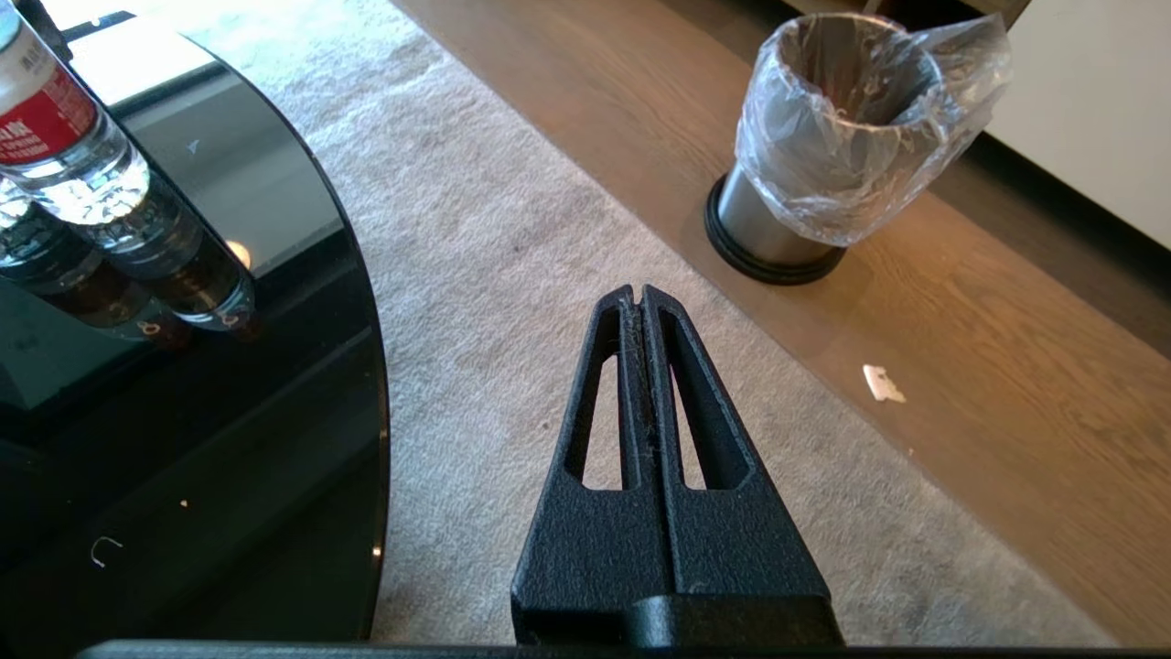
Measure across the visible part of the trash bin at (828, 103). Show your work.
Real size ≈ 24.6 cm
Opposite edges: (767, 40), (916, 194)
Size in pixels = √((916 − 767)² + (194 − 40)²) = 214 px
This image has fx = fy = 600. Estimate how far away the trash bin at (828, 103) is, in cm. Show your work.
Depth = focal length × real size ÷ size in pixels = 600 × 24.6 ÷ 214 = 69.0 cm
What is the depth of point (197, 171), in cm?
40.0
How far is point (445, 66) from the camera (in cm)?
108.1
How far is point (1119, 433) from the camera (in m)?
0.81
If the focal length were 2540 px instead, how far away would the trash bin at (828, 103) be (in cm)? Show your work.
Depth = focal length × real size ÷ size in pixels = 2540 × 24.6 ÷ 214 = 292.0 cm
